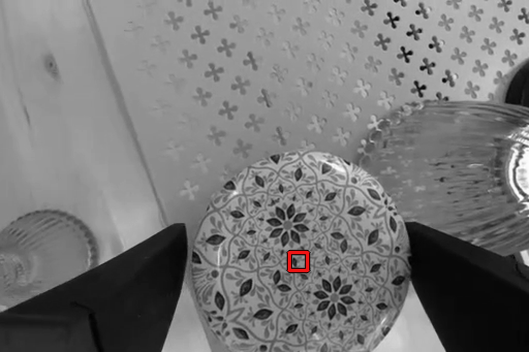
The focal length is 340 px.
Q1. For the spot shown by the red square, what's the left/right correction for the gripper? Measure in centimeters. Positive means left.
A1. 0.4

